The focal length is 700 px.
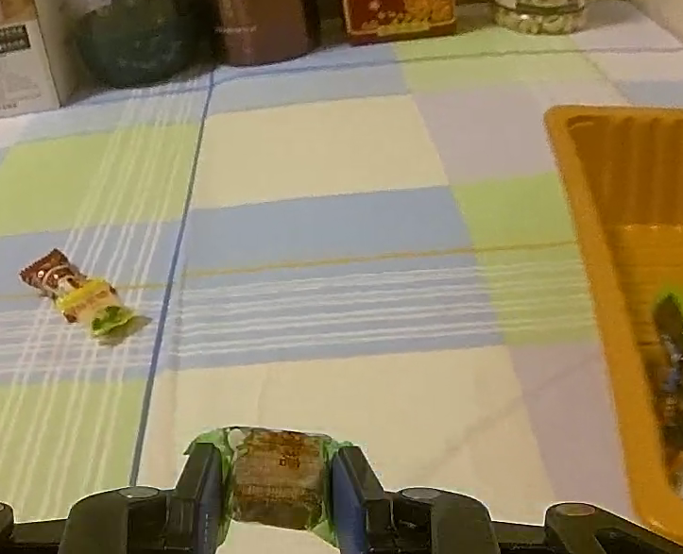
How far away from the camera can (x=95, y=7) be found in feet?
1.98

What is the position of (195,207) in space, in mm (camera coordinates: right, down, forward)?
(-98, -47, 469)

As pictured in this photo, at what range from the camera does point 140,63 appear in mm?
631

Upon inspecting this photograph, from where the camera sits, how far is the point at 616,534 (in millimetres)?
84

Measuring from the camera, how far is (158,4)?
610 mm

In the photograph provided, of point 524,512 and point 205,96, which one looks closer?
point 524,512

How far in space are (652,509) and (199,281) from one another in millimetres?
285

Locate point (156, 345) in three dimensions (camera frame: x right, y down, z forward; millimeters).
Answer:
(-97, 36, 362)

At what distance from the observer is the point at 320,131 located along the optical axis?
0.53 meters

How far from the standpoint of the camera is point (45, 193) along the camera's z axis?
502 millimetres

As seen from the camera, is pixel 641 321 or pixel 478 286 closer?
pixel 641 321

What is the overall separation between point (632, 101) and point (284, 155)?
28.6cm

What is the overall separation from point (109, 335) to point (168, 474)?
10.9 cm

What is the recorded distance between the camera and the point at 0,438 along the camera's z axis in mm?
314

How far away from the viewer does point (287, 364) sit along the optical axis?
13.47 inches

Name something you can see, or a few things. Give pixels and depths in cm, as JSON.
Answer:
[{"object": "tray", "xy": [638, 245], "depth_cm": 38.4}]

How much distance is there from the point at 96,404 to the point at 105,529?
10.49 inches

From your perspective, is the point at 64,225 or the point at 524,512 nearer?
the point at 524,512
